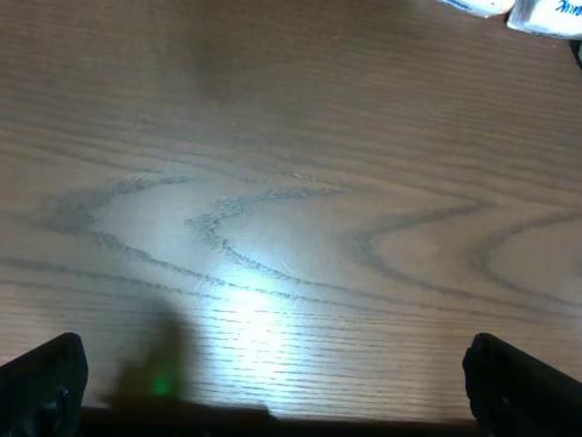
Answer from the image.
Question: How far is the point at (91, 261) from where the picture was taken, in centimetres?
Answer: Looks like 26 centimetres.

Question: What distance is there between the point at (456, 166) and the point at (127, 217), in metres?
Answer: Just about 0.23 metres.

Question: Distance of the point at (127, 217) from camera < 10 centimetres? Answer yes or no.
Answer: No.

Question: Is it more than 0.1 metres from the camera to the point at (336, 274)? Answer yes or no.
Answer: Yes.

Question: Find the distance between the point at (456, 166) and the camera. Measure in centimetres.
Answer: The point at (456, 166) sits about 28 centimetres away.

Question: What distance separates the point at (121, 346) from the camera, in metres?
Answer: Maybe 0.28 metres.

